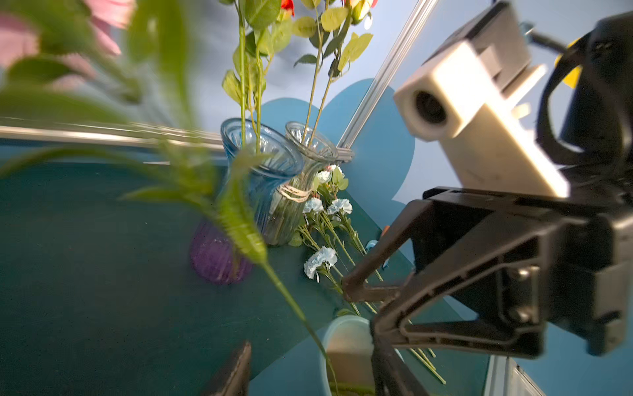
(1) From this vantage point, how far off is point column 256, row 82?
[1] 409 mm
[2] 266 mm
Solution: [2] 266 mm
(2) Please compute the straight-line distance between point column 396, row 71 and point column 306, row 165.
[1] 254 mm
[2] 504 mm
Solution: [2] 504 mm
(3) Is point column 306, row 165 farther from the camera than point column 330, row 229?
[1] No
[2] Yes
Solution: [1] No
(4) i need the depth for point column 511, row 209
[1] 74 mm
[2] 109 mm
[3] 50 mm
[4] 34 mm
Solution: [2] 109 mm
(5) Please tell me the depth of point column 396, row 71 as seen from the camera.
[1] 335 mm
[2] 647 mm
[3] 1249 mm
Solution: [2] 647 mm
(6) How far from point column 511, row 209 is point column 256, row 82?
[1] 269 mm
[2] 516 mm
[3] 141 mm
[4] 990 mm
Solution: [1] 269 mm
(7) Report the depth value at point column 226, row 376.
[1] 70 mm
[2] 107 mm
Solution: [1] 70 mm
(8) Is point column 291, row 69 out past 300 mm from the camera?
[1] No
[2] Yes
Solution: [2] Yes
